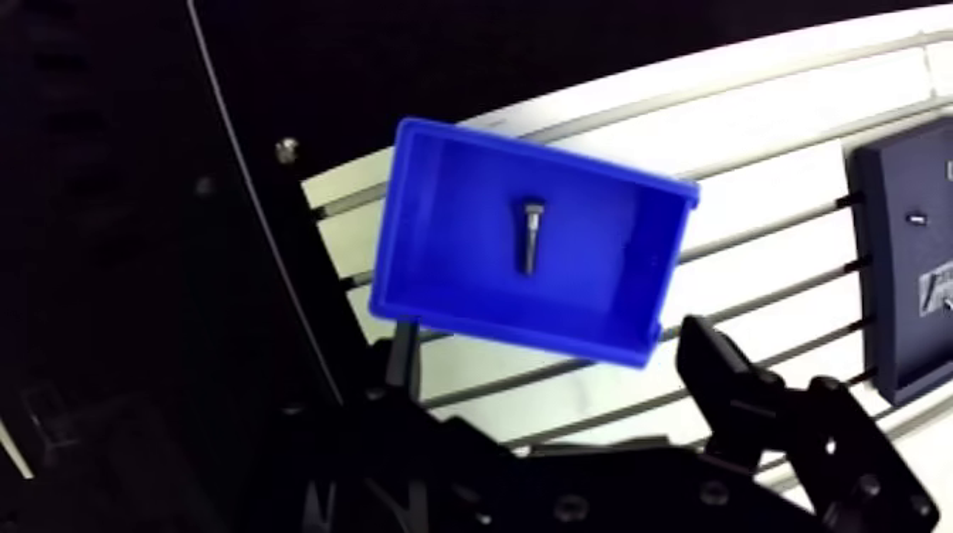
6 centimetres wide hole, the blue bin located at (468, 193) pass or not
No.
